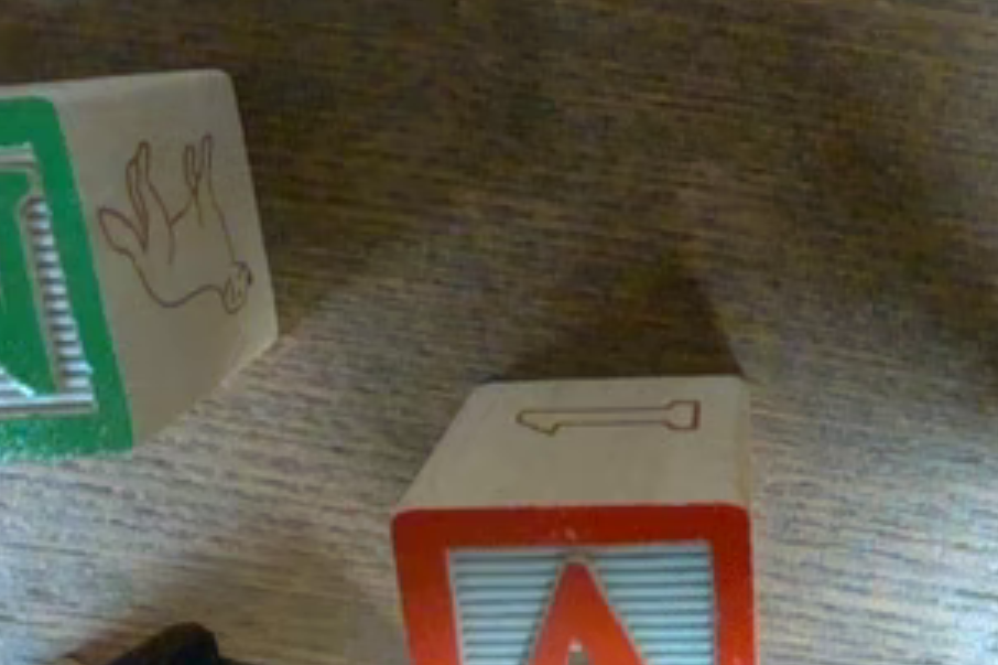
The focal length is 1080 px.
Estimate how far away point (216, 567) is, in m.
0.127
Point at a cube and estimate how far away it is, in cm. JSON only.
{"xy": [570, 531], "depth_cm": 8.8}
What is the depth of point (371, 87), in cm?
11.0
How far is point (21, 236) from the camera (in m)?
0.084
